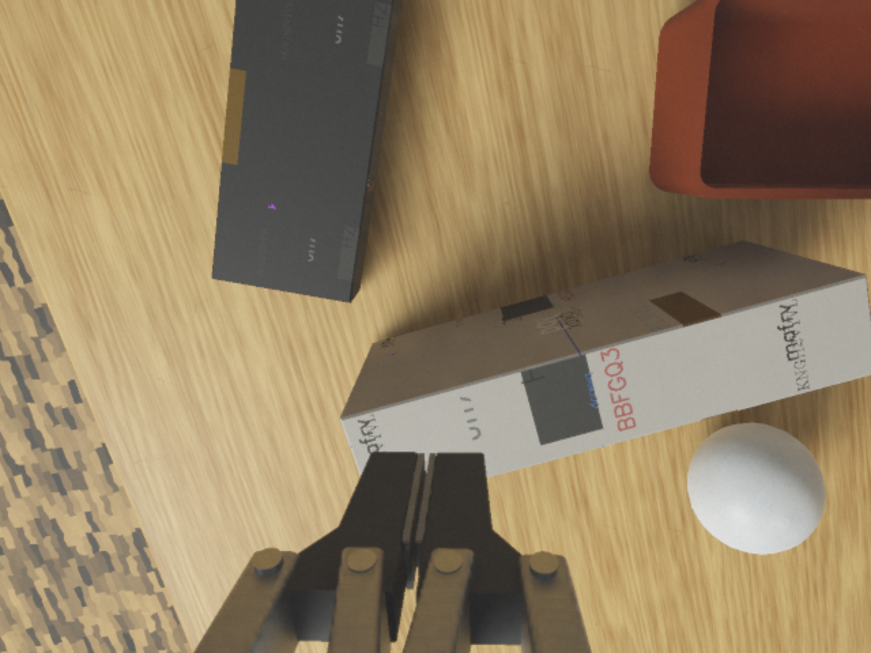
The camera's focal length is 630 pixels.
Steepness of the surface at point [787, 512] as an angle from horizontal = 8°
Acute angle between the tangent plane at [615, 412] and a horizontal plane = 0°
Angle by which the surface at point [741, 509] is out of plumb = 54°
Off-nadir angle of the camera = 15°
